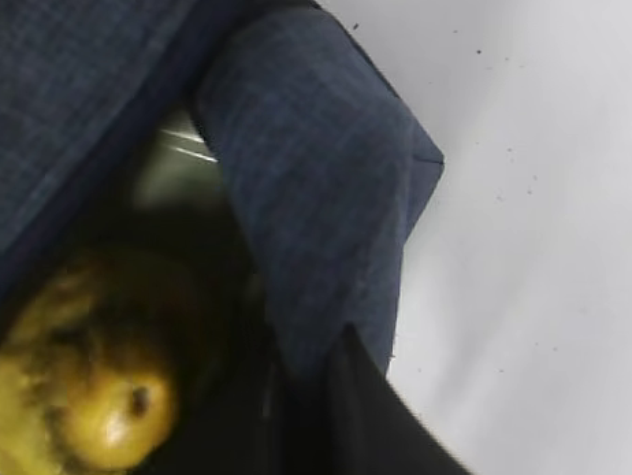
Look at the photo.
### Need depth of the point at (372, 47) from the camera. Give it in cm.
28.3

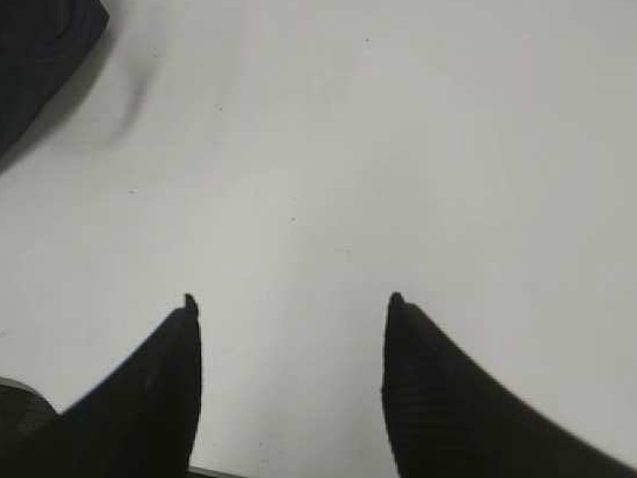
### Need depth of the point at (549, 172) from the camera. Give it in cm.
45.3

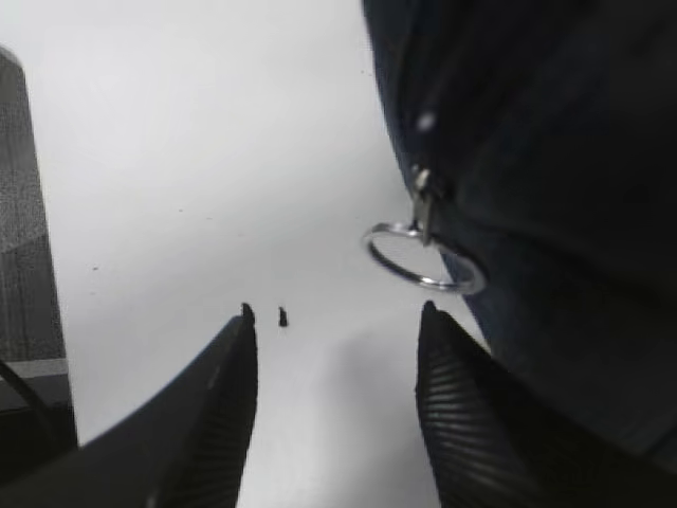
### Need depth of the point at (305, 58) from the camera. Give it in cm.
24.0

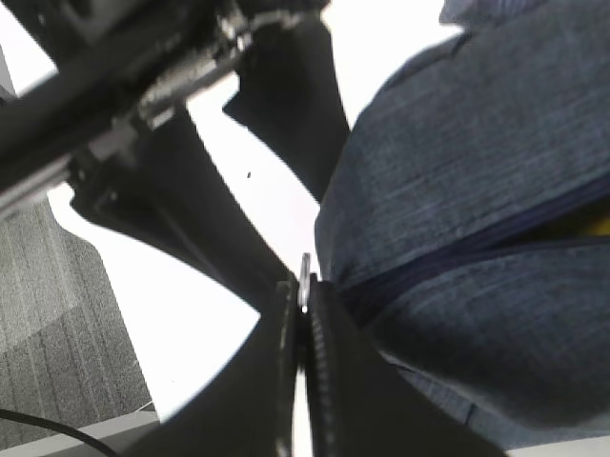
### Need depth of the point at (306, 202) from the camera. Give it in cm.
35.2

